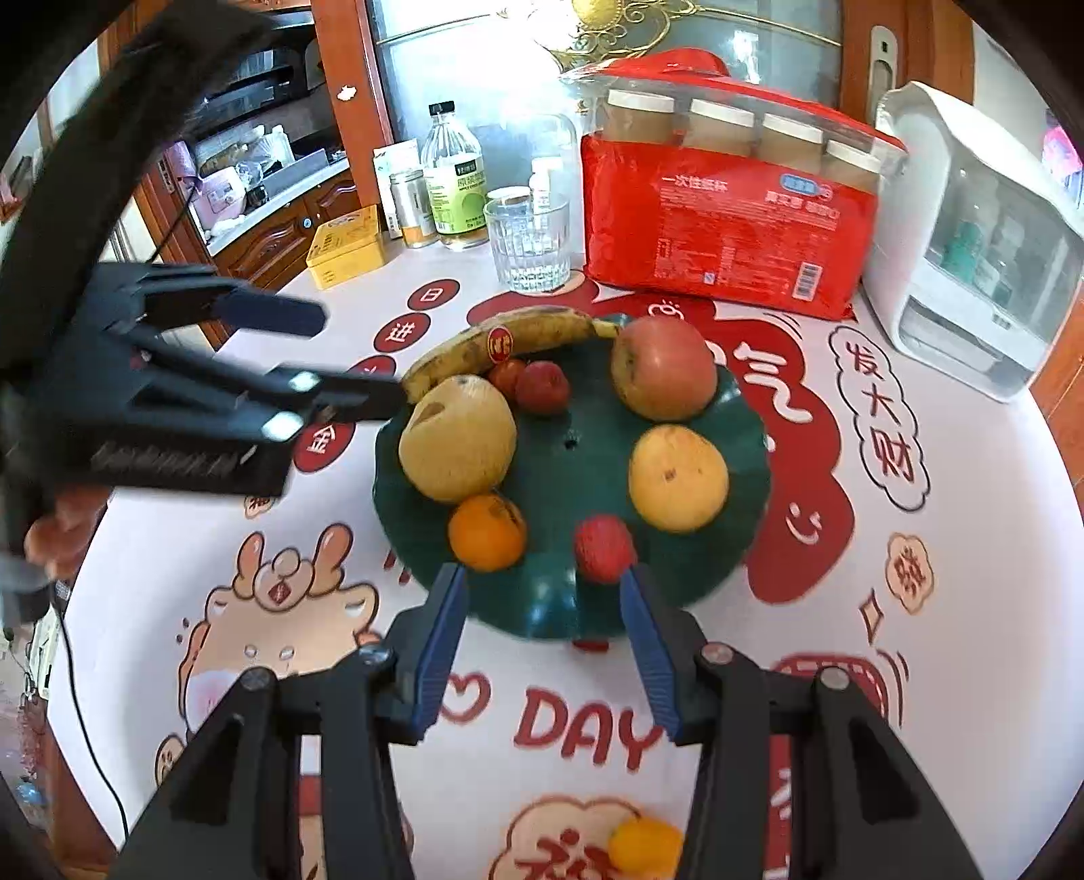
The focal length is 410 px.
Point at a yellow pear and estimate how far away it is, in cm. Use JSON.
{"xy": [677, 477], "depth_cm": 18.7}
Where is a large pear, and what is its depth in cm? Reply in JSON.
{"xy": [457, 441], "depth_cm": 20.4}
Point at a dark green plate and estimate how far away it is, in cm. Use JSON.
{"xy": [745, 466], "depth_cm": 22.2}
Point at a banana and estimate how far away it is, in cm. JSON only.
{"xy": [514, 334], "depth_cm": 27.3}
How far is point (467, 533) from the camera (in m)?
0.197
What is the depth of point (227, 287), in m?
0.124
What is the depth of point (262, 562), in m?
0.232
